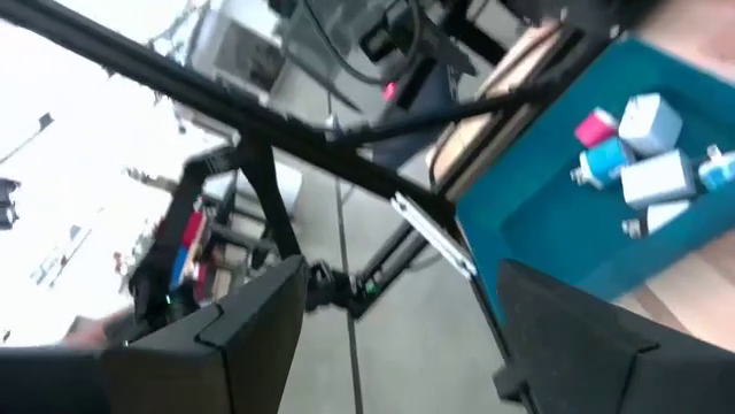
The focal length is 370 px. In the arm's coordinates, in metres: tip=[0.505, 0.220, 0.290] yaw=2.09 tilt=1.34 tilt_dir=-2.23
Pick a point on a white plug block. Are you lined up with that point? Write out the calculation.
White plug block: at (657, 179)
Where the gripper would land if lowered vertically: right of the image
Error right in the image ≈ 0.023 m (measured in the arm's xy plane; from this camera angle, the point appears left of the landing spot)
Error up in the image ≈ 0.180 m
Image right, in the arm's axes = (cos(yaw), sin(yaw)) = (cos(2.09), sin(2.09)) = (-0.496, 0.868)
Image up, in the arm's axes = (-sin(yaw), cos(yaw)) = (-0.868, -0.496)
Move = error right × image right + error up × image up = 0.023 × (-0.496, 0.868) + 0.180 × (-0.868, -0.496) = (-0.168, -0.069) m
Goal = tip + move = (0.505, 0.220) + (-0.168, -0.069) = (0.337, 0.151) m
Length of the move = √((-0.168)² + (-0.069)²) = 0.182 m
Lined up (within 0.02 m)? 0.182 ≥ 0.02, so no
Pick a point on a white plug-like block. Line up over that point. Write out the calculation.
White plug-like block: at (649, 130)
Where the gripper would land if lowered vertically: right of the image
Error right in the image ≈ 0.044 m (measured in the arm's xy plane; from this camera angle, the point appears left of the landing spot)
Error up in the image ≈ 0.214 m
Image right, in the arm's axes = (cos(yaw), sin(yaw)) = (cos(2.09), sin(2.09)) = (-0.496, 0.868)
Image up, in the arm's axes = (-sin(yaw), cos(yaw)) = (-0.868, -0.496)
Move = error right × image right + error up × image up = 0.044 × (-0.496, 0.868) + 0.214 × (-0.868, -0.496) = (-0.208, -0.068) m
Goal = tip + move = (0.505, 0.220) + (-0.208, -0.068) = (0.297, 0.152) m
Length of the move = √((-0.208)² + (-0.068)²) = 0.219 m
Lined up to begin with (within 0.02 m)? 0.219 ≥ 0.02, so no
